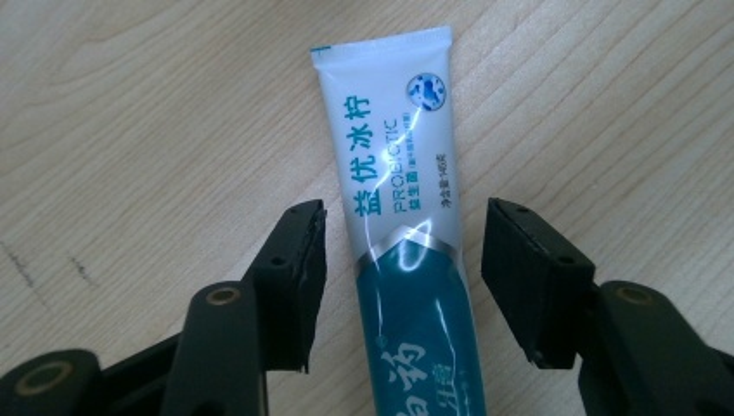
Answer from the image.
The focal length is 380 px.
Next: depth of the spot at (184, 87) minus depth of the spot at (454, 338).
3.1 cm
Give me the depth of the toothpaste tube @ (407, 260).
11.1 cm
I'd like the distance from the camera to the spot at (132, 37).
14.4 cm
